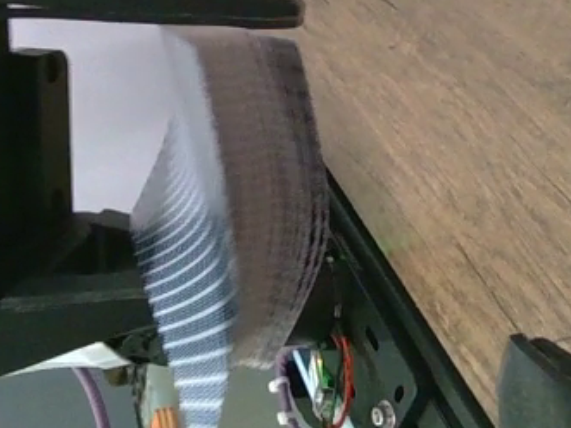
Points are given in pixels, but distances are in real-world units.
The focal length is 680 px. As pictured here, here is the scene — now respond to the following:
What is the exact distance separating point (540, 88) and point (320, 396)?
234 millimetres

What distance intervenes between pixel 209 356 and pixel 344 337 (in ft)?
0.998

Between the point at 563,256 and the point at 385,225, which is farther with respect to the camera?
the point at 385,225

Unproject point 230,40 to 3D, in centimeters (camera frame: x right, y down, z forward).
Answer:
(-0.9, -2.8, 10.7)

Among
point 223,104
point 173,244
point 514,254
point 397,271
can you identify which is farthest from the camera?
point 397,271

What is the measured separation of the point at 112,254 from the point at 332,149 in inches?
10.99

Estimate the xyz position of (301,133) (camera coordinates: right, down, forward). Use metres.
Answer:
(0.003, -0.014, 0.113)

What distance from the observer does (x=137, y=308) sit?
0.157 metres

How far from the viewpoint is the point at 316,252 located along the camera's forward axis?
11.9 centimetres

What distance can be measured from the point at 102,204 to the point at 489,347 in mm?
488

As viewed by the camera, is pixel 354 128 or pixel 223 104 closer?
pixel 223 104

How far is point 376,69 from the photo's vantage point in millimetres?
403

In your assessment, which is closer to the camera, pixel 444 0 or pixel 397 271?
pixel 444 0

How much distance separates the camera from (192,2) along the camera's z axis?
13.4cm

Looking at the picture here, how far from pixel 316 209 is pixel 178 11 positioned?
52mm

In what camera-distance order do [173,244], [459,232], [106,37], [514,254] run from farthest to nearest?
[106,37] > [459,232] > [514,254] > [173,244]

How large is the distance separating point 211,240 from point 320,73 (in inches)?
14.64

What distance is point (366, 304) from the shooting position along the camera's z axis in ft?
1.297

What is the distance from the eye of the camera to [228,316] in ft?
0.372

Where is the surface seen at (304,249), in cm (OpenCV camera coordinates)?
(0.3, 0.6, 11.8)

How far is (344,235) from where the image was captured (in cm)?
43.2

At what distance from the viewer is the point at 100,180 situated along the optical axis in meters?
0.690

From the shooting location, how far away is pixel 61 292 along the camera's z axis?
15.5 centimetres
